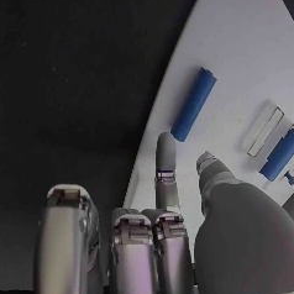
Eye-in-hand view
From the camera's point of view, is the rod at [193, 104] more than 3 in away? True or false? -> True.
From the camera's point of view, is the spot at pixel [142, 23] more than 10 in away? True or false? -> False.
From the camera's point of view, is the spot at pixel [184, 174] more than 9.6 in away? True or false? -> False.
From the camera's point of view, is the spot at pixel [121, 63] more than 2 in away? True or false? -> True.
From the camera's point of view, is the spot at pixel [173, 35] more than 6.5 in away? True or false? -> False.
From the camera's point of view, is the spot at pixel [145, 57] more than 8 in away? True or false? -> False.
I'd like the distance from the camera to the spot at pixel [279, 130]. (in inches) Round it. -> 6
